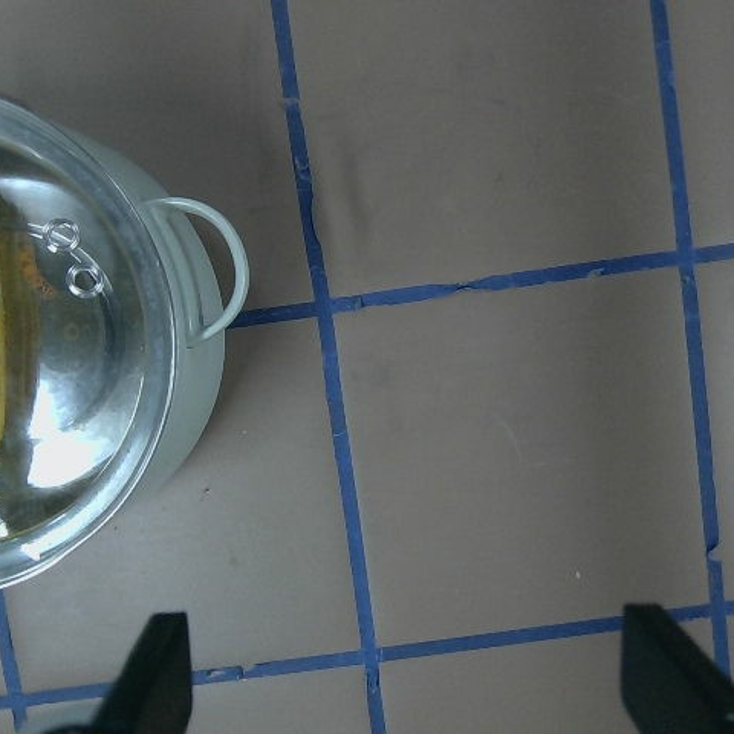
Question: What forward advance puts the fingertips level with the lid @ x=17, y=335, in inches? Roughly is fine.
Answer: 10

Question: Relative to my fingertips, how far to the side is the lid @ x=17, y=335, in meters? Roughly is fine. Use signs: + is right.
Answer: -0.20

